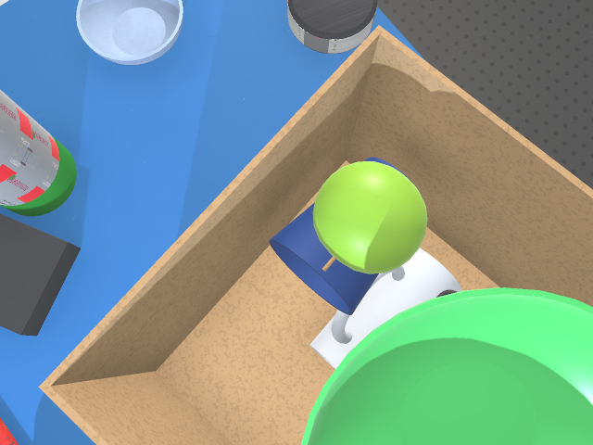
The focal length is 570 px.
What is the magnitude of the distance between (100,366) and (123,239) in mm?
205

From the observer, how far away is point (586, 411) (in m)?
0.314

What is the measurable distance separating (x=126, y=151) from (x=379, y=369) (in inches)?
13.26

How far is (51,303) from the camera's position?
50.0cm

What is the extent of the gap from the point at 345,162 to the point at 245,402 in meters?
0.231

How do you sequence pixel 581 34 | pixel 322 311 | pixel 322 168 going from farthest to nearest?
1. pixel 581 34
2. pixel 322 311
3. pixel 322 168

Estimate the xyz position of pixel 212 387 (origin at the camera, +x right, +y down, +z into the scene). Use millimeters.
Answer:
(-71, 141, 486)

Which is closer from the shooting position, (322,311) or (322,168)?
(322,168)

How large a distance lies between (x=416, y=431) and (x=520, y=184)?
157 millimetres

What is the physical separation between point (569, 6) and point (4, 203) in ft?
5.434

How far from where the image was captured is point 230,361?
491 mm

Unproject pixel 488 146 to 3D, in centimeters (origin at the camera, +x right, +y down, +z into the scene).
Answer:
(11.2, -4.4, 33.2)

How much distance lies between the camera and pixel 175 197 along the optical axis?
526mm

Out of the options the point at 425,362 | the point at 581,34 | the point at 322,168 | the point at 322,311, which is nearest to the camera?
the point at 425,362

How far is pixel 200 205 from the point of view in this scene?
1.721 ft

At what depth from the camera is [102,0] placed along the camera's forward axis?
55.0 cm

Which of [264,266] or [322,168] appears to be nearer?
[322,168]

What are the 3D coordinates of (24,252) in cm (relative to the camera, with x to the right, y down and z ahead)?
(-22.9, 2.5, 48.2)

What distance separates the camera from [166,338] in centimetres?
42.9

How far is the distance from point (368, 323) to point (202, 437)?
148mm

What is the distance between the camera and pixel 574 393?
31.4cm

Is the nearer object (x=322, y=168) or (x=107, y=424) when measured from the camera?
(x=107, y=424)

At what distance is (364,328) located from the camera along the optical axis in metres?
0.435
